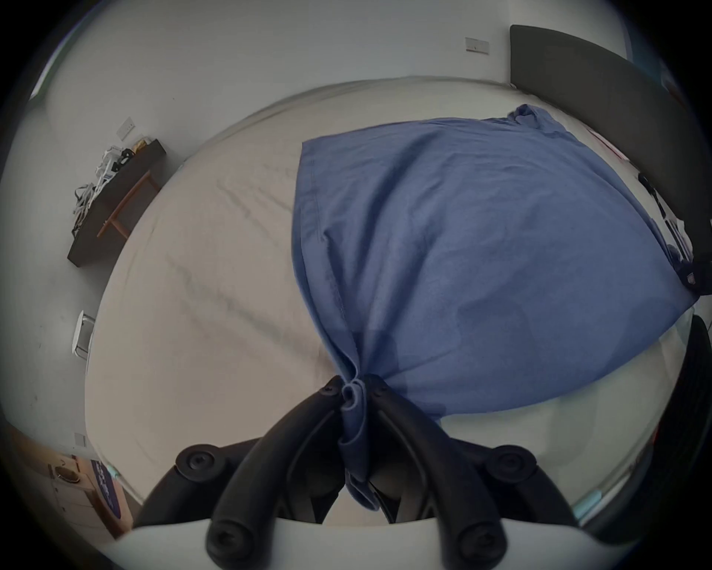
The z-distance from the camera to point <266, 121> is 60.0 centimeters.
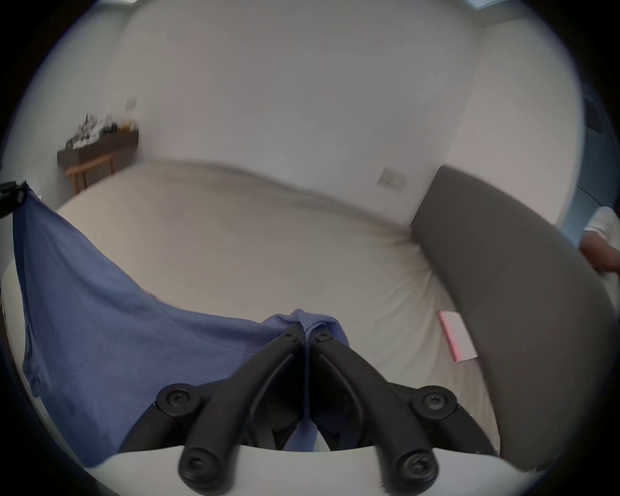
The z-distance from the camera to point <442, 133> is 79.3 centimeters.
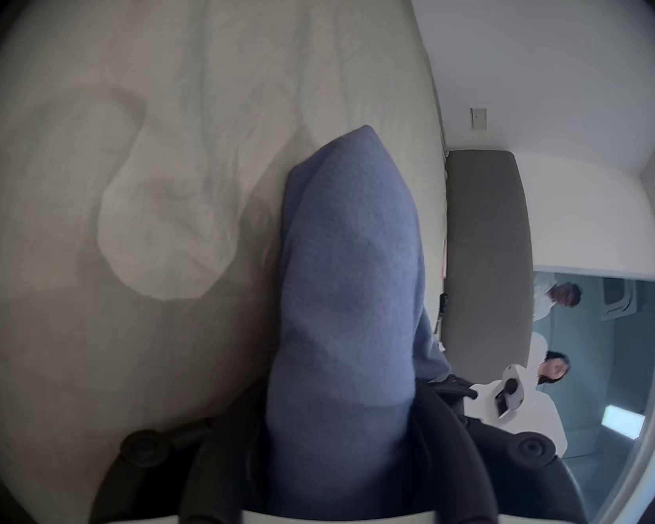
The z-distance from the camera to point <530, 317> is 76.4 centimeters.
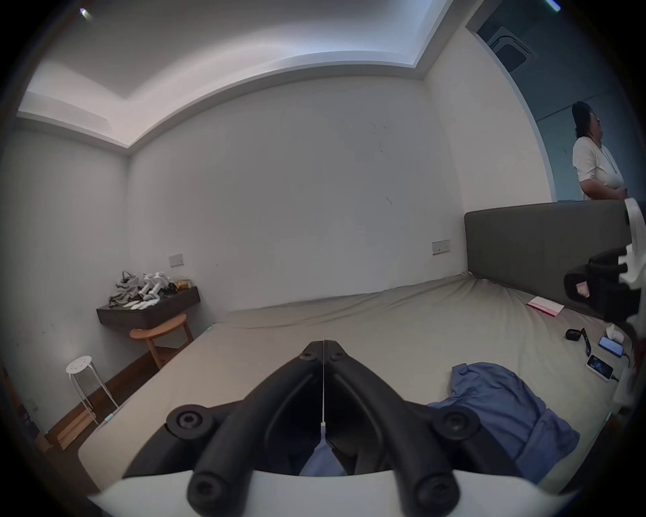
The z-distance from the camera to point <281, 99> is 119.6 centimeters.
